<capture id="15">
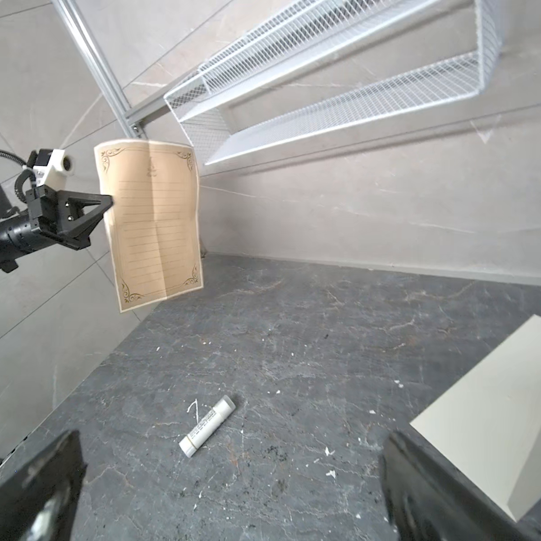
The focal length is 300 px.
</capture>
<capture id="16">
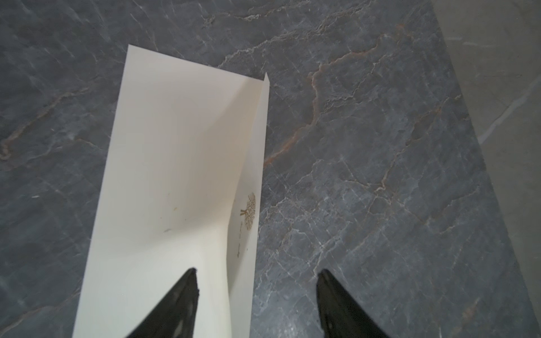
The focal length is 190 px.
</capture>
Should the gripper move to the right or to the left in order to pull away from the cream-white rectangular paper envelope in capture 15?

left

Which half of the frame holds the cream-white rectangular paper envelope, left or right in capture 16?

left

